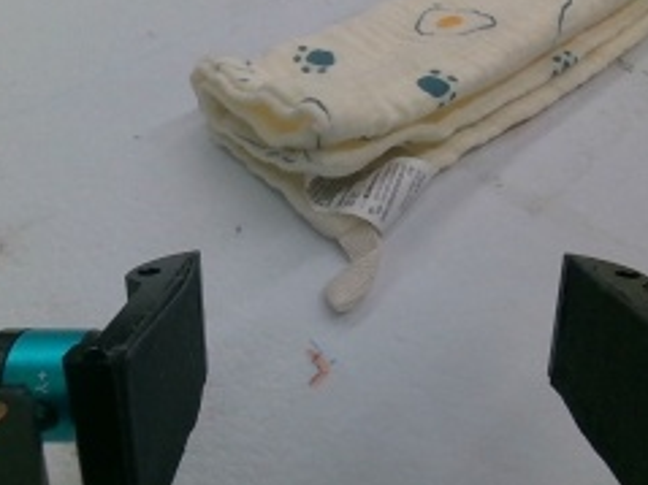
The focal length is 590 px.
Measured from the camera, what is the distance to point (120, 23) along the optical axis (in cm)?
26.2

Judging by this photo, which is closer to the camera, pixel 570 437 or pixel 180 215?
pixel 570 437

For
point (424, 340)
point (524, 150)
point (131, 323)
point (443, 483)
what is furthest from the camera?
point (524, 150)

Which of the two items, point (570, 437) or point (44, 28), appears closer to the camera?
point (570, 437)

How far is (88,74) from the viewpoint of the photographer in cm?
23.8

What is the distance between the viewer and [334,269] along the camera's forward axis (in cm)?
17.9

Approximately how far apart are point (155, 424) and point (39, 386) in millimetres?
16

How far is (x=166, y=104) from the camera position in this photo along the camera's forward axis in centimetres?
22.7

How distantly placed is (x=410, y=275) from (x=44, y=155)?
134mm

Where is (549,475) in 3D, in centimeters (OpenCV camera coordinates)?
(5.5, 5.7, 14.1)

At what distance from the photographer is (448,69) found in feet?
0.651

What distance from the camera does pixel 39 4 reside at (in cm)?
27.1

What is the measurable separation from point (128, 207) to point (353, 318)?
84 mm

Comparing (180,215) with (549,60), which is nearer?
(180,215)

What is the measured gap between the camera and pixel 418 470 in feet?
0.464

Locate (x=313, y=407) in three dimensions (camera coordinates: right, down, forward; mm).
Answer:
(-3, 43, 151)

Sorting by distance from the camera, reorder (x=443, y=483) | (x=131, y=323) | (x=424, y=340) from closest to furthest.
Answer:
(x=131, y=323), (x=443, y=483), (x=424, y=340)

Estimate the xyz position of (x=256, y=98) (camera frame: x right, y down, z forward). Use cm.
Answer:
(-2.0, -4.3, 17.8)

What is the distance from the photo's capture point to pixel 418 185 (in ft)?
0.630

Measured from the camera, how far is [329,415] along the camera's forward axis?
0.491 feet

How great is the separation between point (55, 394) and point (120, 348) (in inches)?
0.52

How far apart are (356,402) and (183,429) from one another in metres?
0.072

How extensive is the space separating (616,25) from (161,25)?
0.640ft
